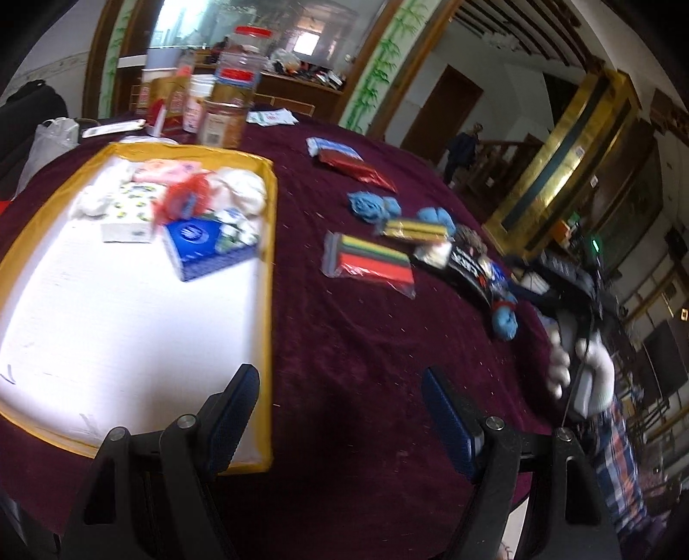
> Based on this photo, what's the distance between the blue tissue pack located at (200, 247) and the red packet located at (357, 170)?
A) 73.2 centimeters
B) 154.0 centimeters
C) 324.1 centimeters
D) 34.8 centimeters
D
> So how far away from us is the yellow-rimmed white tray located at (269, 275) in this picture?
A) 16.9 centimeters
B) 9.0 centimeters
A
> How far away does the black pack located at (467, 269) sit from the point where this was shot?
A) 46.9 centimeters
B) 31.3 centimeters
B
> Identify the one closer to the camera: pixel (500, 129) or the red packet located at (357, 170).
A) pixel (500, 129)
B) the red packet located at (357, 170)
B
> Which is the far one, the striped bag located at (368, 262) or the blue tissue pack located at (200, 247)?
A) the blue tissue pack
B) the striped bag
B
> Need depth of pixel (202, 153) from the camera.
A) 44.0 centimeters
B) 25.4 centimeters
B
> Calculate the distance from pixel (459, 160) to pixel (327, 146).
A) 1669.4 centimeters
B) 943.0 centimeters
C) 532.7 centimeters
D) 300.9 centimeters
D
> ok so pixel (132, 208) and pixel (355, 89), which one is further away from the camera in this shot
A) pixel (355, 89)
B) pixel (132, 208)
A
